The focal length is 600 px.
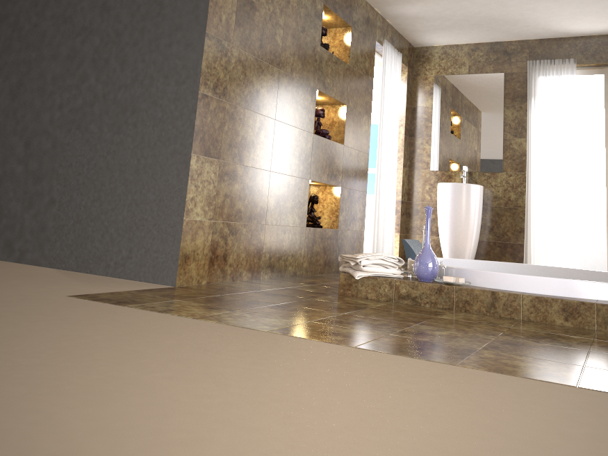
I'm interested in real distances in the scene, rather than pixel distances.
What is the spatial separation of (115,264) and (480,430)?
265cm

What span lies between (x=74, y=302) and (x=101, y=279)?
2.91ft

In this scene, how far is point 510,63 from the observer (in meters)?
6.21

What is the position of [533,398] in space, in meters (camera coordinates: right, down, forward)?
(0.58, 0.42, 1.62)

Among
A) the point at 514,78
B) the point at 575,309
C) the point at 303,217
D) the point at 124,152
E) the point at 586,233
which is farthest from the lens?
the point at 586,233

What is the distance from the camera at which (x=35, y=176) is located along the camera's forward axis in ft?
12.8

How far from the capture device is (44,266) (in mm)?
3809

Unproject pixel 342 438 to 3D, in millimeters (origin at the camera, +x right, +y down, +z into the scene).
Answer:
(71, 380, 1213)

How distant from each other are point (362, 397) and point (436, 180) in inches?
209

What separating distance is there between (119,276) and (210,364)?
1.99 metres

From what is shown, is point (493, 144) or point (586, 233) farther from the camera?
point (586, 233)

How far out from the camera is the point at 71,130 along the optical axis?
3.78 metres

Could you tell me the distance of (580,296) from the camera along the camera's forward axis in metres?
3.14

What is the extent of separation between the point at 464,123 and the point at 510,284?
3526mm

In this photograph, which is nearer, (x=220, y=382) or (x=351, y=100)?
(x=220, y=382)

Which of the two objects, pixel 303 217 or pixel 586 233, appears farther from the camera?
pixel 586 233

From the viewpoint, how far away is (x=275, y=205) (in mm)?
4187

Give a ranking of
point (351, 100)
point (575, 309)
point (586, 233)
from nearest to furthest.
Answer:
point (575, 309) < point (351, 100) < point (586, 233)

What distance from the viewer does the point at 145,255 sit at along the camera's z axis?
3446 mm

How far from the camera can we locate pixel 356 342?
216 cm

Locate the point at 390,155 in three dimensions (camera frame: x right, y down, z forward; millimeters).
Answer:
(878, -729, 6038)

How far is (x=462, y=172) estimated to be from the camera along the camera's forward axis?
6.44 metres

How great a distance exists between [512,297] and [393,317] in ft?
2.33
